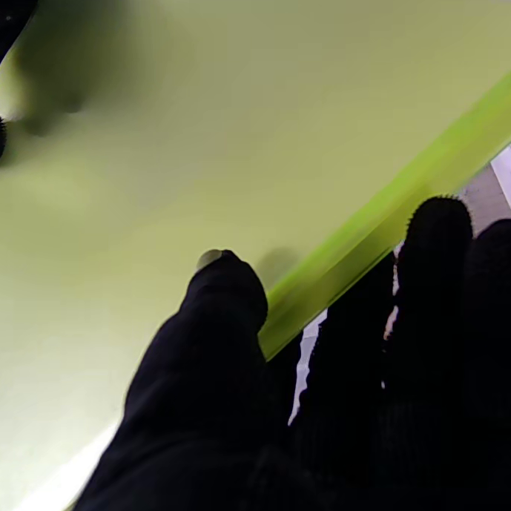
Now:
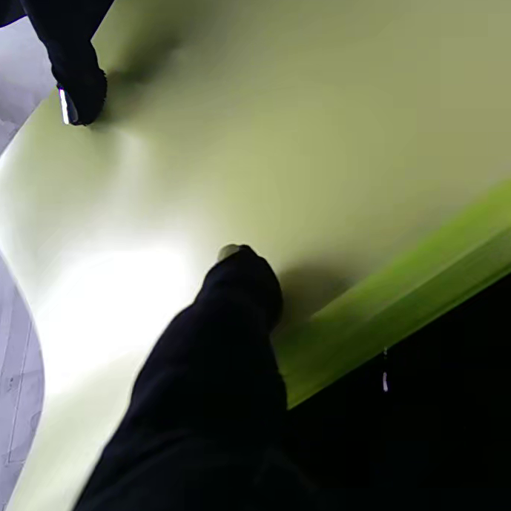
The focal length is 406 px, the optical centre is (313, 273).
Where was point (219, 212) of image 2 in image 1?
[163, 240]
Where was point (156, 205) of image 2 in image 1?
[108, 232]
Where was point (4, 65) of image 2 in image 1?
out of view
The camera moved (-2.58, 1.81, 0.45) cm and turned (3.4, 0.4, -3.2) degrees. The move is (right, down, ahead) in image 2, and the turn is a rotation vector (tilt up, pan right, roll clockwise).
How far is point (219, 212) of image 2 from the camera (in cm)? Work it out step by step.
In image 1: (163, 240)
Lens distortion: small
Corrected for the turn = (163, 240) rotated by (-3.4, -0.4, 3.2) degrees = (162, 256)
Disparity in x = 162 − 219 = -57 px
Pixels from centre = 162 − 313 = -151 px
Depth = (focal length × move right − pixels from centre × move ahead) / disparity = (406 × (-2.58) − (-151) × 0.45) / (-57) = (-1047.48 − (-67.95)) / (-57) = -979.53 / (-57) = 17.2 cm
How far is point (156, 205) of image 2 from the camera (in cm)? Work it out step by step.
In image 1: (108, 232)
Lens distortion: small
Corrected for the turn = (108, 232) rotated by (-3.4, -0.4, 3.2) degrees = (107, 245)
Disparity in x = 107 − 156 = -49 px
Pixels from centre = 107 − 313 = -206 px
Depth = (focal length × move right − pixels from centre × move ahead) / disparity = (406 × (-2.58) − (-206) × 0.45) / (-49) = (-1047.48 − (-92.7)) / (-49) = -954.78 / (-49) = 19.5 cm
